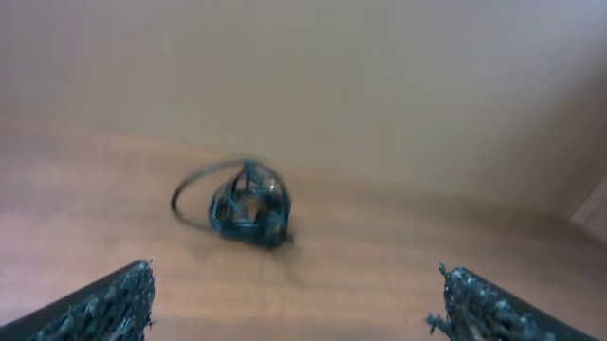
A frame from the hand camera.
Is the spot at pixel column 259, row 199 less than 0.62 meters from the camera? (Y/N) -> Y.
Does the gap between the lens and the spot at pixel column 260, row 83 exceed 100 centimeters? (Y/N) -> N.
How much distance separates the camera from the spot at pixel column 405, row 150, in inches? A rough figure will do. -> Roughly 28 inches from the viewpoint.
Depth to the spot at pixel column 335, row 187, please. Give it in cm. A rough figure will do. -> 63 centimeters.
